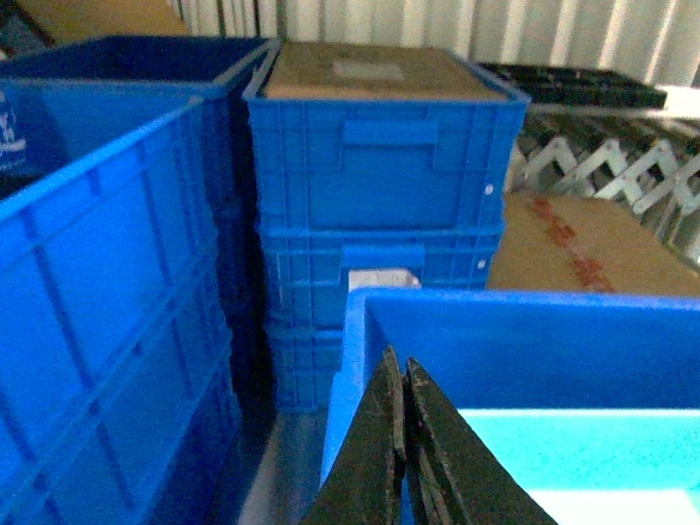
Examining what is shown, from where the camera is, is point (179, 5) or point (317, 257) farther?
point (179, 5)

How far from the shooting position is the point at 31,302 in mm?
283

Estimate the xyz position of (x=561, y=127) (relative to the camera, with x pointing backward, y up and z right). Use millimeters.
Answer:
(-1066, 297, 466)

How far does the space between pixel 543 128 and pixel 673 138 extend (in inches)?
11.17

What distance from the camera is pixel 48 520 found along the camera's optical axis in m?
0.308

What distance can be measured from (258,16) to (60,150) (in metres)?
1.028

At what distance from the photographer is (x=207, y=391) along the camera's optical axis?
0.586 m

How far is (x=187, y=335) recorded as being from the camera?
519 millimetres

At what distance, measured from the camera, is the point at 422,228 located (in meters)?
0.600

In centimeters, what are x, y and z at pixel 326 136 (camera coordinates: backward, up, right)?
(-53.7, 13.9, -2.6)

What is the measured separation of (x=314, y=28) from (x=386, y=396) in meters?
1.538

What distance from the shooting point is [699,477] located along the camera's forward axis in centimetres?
43.6

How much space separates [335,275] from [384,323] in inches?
7.15

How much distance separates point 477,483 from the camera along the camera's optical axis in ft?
0.219

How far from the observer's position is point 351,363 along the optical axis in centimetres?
35.6

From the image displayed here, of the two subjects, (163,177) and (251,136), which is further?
(251,136)

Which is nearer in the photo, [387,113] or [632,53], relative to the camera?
[387,113]

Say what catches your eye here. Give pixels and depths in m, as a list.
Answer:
- blue box (596, 454): 0.417 m
